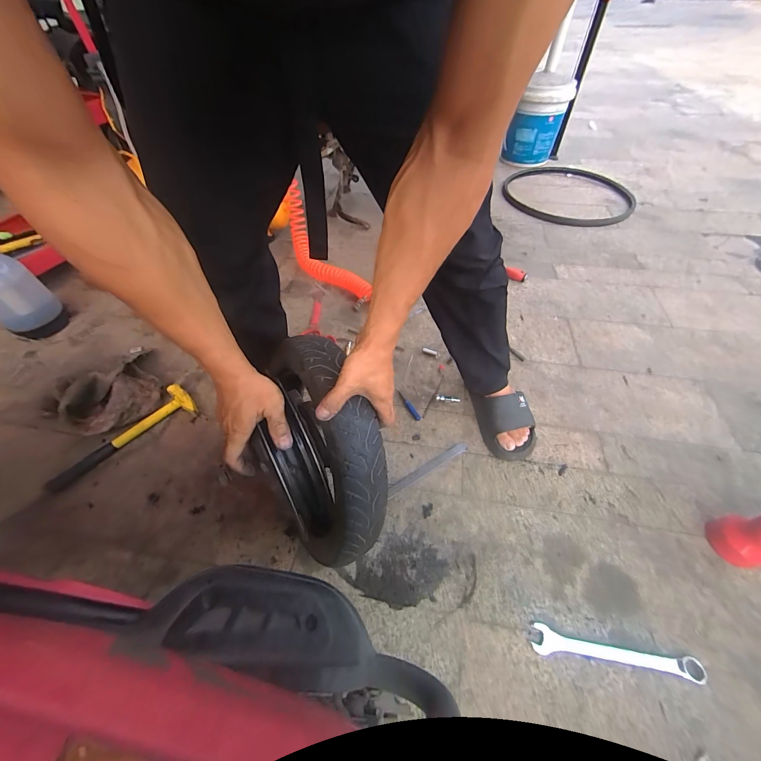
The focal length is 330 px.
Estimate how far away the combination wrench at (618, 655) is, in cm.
51.6
